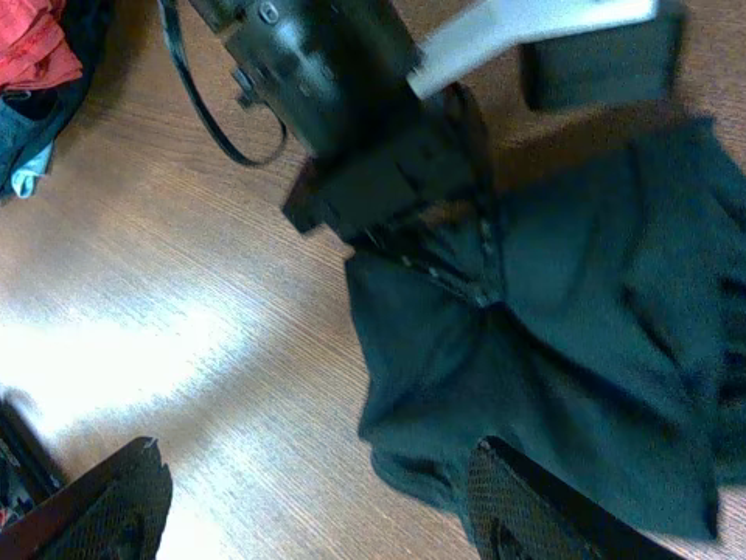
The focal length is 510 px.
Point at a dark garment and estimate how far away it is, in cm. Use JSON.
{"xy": [600, 339], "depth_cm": 20.6}
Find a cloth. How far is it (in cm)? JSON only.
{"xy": [33, 170], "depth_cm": 52.7}
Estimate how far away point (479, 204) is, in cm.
19.1
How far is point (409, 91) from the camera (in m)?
0.167
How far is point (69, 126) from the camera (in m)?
0.509
